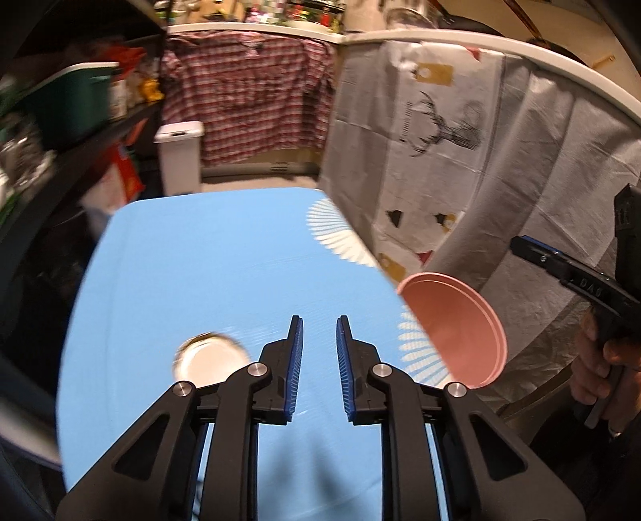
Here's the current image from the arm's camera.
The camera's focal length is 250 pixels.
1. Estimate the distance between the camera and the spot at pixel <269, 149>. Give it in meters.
Estimated at 1.124 metres.
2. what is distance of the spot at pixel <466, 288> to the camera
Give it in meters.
Roughly 0.448 metres.
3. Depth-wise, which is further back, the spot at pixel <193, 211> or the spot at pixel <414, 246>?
The spot at pixel <414, 246> is further away.
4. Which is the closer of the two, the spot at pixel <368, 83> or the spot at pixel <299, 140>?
It's the spot at pixel <368, 83>.
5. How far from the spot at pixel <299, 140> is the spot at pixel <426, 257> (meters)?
It comes to 0.878 metres.
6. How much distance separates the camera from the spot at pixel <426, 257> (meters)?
Estimated at 0.665 metres.
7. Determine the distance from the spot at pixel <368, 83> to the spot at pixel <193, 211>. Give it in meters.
It comes to 0.777 metres.
